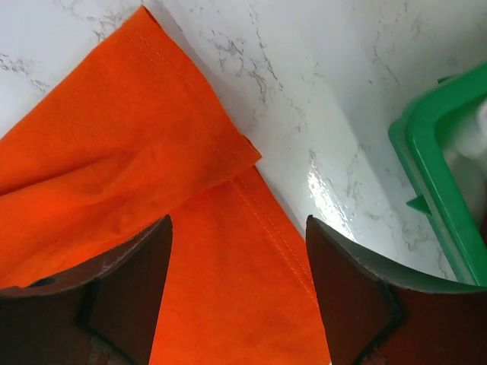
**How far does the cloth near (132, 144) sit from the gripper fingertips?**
3.8 inches

